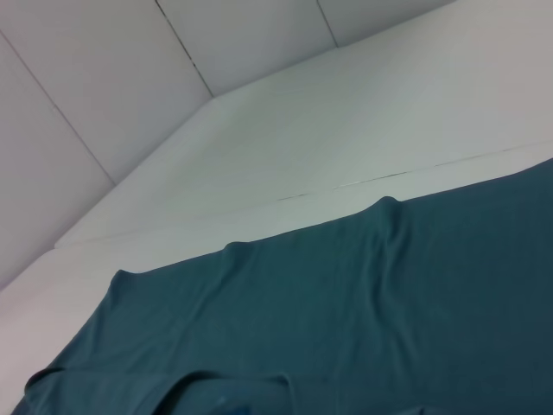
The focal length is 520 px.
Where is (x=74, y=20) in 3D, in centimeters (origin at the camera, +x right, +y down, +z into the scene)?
(-42.5, -39.0, 108.8)

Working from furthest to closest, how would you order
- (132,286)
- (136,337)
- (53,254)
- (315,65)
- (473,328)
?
(315,65) → (53,254) → (132,286) → (136,337) → (473,328)

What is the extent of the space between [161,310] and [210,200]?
24.2 cm

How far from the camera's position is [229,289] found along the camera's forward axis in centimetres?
52.4

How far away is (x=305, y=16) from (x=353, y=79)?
301 mm

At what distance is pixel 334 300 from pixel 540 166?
0.202 meters

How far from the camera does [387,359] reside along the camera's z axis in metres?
0.345

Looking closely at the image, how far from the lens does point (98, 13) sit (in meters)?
1.132

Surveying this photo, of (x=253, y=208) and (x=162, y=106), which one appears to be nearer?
(x=253, y=208)

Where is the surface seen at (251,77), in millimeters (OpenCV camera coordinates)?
(-72, -323, 1280)

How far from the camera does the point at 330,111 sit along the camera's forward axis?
0.823 meters

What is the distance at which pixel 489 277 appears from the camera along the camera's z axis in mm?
360

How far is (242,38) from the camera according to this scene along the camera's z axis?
1218 mm

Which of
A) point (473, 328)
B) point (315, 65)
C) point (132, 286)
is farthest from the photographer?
point (315, 65)

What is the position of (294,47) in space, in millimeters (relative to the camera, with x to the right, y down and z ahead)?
(28, -364, 1177)

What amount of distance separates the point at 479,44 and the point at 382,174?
1.013ft

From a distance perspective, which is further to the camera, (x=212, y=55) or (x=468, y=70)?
(x=212, y=55)

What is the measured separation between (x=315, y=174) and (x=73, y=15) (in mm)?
733

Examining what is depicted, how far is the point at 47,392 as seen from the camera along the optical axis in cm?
52.9

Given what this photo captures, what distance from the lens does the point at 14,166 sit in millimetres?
969

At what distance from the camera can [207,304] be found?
51.8 centimetres

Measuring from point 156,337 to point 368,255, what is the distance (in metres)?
0.225

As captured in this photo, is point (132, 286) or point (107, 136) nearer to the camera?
point (132, 286)
